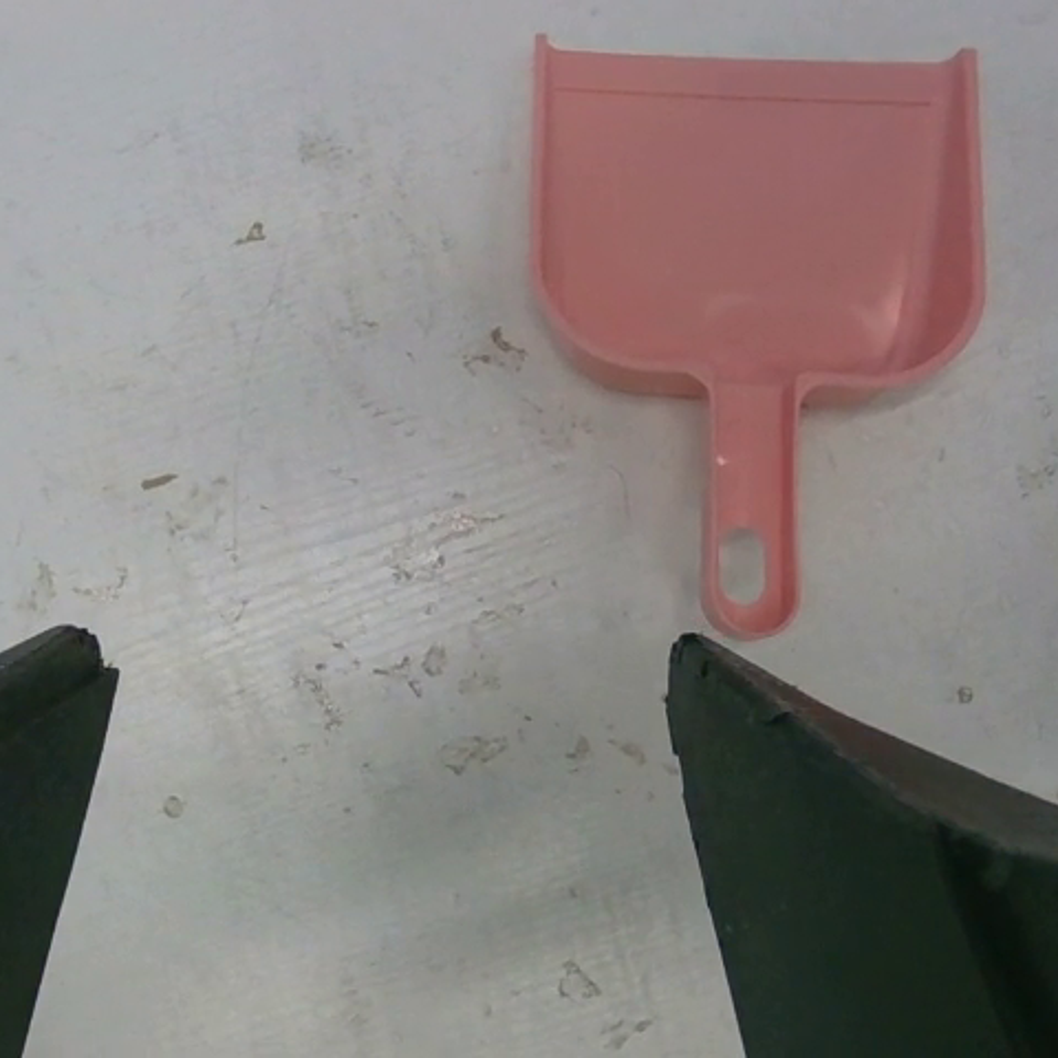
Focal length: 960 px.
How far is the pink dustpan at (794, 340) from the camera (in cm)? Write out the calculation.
Physical size ≈ 12.8 cm
Edge pixels: (561, 336), (963, 344)
Size in the image = √((963 − 561)² + (344 − 336)²) = 402 px
Distance from the camera = focal length × physical size / size in the image = 960 × 12.8 / 402 = 30.6 cm
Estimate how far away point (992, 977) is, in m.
0.063
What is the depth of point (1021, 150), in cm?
31.8
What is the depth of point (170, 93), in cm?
34.1
